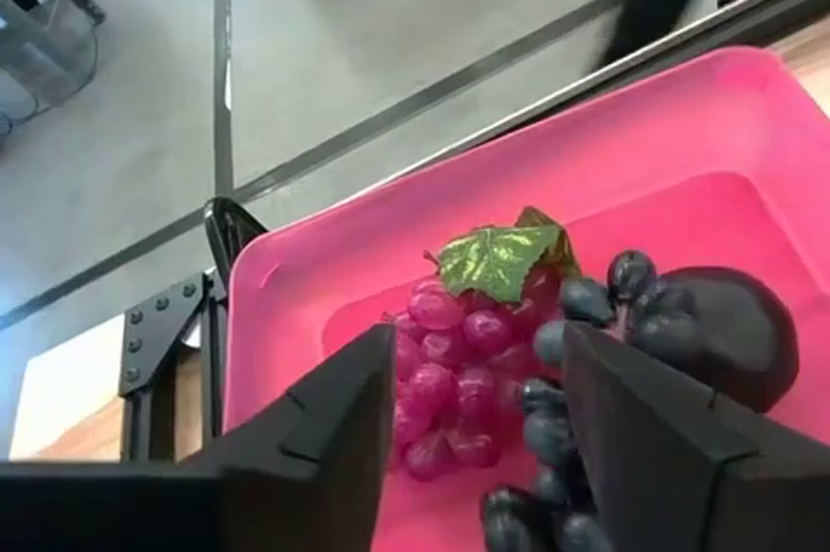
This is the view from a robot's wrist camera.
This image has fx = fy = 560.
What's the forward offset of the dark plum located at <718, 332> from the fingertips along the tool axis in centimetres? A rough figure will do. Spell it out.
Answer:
seven centimetres
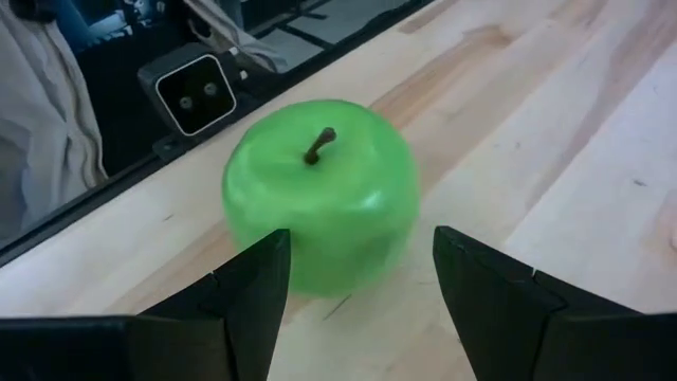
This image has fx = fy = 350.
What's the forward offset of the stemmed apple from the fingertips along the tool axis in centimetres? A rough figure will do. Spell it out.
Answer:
one centimetre
